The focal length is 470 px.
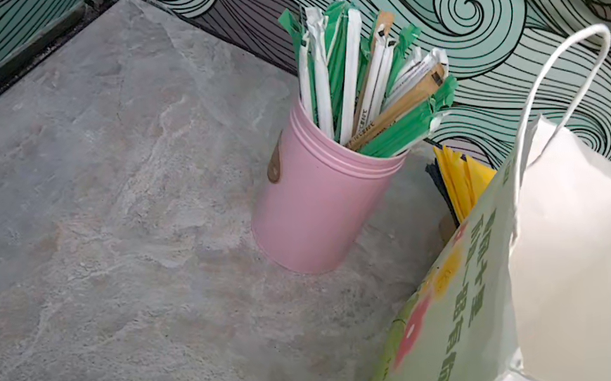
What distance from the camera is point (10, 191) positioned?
0.46 meters

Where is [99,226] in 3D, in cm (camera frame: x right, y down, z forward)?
(-16.3, 3.0, 46.4)

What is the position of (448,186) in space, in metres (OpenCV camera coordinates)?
(0.157, -0.004, 0.499)

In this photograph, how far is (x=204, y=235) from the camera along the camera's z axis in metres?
0.49

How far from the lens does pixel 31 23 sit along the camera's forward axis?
0.64 metres

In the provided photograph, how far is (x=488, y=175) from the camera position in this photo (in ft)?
1.80

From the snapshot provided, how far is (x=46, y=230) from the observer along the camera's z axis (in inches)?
17.67

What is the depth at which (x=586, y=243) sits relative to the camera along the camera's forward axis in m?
0.33

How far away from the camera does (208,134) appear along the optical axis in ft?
1.89

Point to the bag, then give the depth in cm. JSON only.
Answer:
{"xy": [578, 292], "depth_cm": 34.3}

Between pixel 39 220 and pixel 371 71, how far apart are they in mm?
289

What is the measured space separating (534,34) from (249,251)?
47.7 cm

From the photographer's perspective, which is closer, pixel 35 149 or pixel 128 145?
pixel 35 149

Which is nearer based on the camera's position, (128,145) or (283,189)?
(283,189)

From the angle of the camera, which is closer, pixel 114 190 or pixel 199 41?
pixel 114 190

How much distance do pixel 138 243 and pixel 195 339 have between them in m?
0.10

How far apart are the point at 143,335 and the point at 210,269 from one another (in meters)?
0.08

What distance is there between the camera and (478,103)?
27.94 inches
